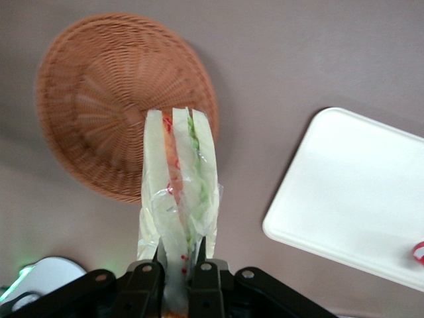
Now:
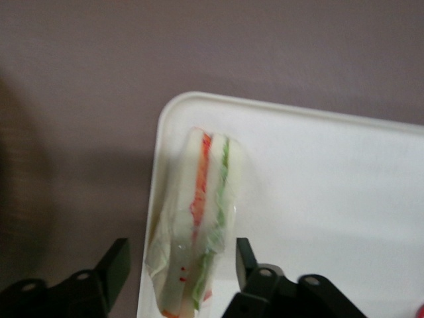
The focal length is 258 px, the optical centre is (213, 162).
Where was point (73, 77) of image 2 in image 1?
[266, 81]
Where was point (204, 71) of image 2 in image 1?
[345, 94]
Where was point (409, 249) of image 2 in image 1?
out of view
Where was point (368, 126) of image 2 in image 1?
out of view
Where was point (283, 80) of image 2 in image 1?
[390, 108]
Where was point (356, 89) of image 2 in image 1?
out of view
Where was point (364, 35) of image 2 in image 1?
out of view
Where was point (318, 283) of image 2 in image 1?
on the gripper
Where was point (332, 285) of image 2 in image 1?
on the gripper
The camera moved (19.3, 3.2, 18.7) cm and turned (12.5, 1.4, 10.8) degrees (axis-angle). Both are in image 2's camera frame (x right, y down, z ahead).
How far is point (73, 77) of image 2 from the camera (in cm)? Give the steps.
Match in image 1: (266, 81)
Lens distortion: small
With the camera's turn undone = (266, 81) rotated by (-12.5, -1.4, -10.8) degrees = (247, 132)
Parallax in x = 247 - 73 = 174 px
Pixels from centre = 247 - 213 = 34 px
Depth = (focal length × move right - pixels from centre × move ahead) / parallax = (258 × 19.3 - 34 × 18.7) / 174 = (4979.4 - 635.8) / 174 = 4343.6 / 174 = 25.0 cm
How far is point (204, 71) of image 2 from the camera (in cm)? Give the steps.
Match in image 1: (345, 94)
Lens distortion: small
With the camera's turn undone = (345, 94) rotated by (-12.5, -1.4, -10.8) degrees = (323, 130)
Parallax in x = 323 - 204 = 119 px
Pixels from centre = 323 - 213 = 110 px
Depth = (focal length × move right - pixels from centre × move ahead) / parallax = (258 × 19.3 - 110 × 18.7) / 119 = (4979.4 - 2057) / 119 = 2922.4 / 119 = 24.6 cm
